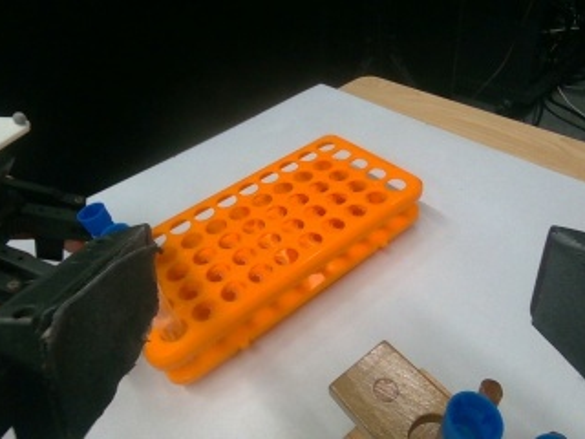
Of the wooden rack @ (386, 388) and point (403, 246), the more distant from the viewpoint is point (403, 246).
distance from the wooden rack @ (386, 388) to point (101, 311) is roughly 13.6 cm
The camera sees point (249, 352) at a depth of 28.8 cm.
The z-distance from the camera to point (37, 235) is 27.6 cm.
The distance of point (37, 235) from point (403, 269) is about 27.0 cm.
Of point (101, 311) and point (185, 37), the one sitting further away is point (185, 37).
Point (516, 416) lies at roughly 22.7 cm from the camera.
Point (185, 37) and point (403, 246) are 99.6 cm apart.
